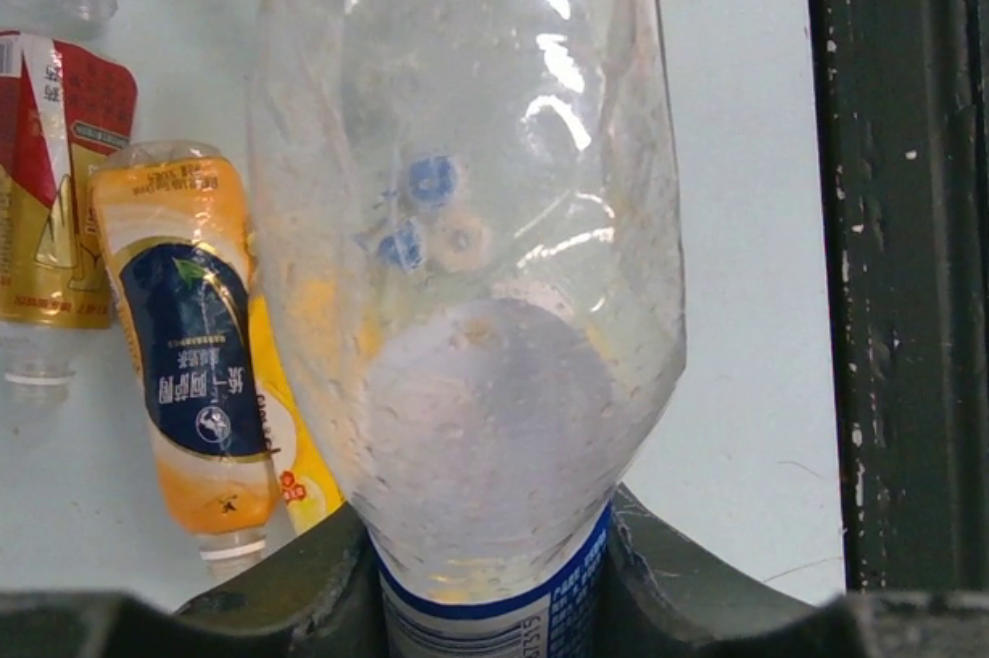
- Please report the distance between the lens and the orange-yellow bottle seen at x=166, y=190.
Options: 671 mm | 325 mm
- 325 mm
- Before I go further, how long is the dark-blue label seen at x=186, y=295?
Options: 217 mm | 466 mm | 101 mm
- 101 mm
